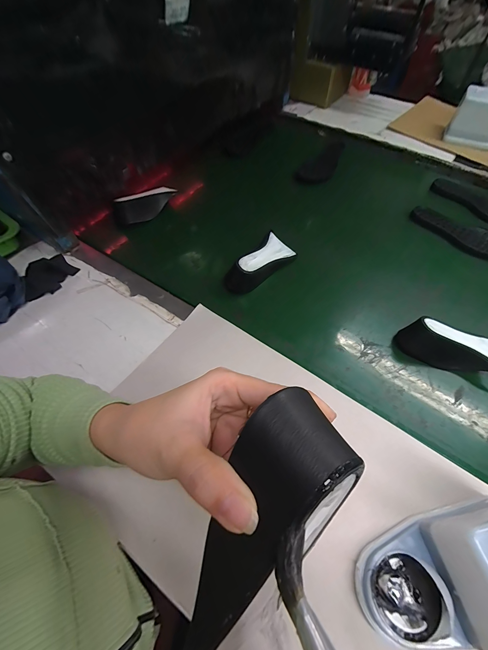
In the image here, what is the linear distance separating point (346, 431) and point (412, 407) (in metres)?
0.124

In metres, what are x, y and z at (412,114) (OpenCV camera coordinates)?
(0.539, -0.663, 0.860)

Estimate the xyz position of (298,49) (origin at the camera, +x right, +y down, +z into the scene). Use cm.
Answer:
(16.3, -79.8, 82.1)

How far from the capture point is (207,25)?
584 millimetres

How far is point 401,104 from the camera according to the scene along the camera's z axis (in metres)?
0.911

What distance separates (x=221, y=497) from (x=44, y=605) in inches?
5.93

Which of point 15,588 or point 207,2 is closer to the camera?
point 15,588

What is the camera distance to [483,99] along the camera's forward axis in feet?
2.301

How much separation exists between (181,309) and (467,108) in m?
0.946

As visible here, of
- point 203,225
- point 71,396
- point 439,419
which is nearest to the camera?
point 71,396

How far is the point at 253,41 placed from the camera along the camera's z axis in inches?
28.08

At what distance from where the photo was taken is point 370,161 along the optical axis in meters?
0.769

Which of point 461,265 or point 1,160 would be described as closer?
point 1,160

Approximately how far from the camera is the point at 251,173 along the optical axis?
84.7 centimetres

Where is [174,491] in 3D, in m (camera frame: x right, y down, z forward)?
(-0.085, 0.207, 0.319)

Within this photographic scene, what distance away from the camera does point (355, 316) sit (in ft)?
1.539

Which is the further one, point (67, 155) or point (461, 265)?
point (67, 155)

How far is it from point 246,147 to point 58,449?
0.990 metres

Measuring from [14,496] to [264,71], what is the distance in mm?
1017

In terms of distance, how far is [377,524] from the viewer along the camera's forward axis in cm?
28.4

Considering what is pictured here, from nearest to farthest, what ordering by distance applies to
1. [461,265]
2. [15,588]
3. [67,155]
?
[15,588]
[461,265]
[67,155]

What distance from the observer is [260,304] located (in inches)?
19.95

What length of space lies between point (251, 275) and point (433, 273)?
0.378m
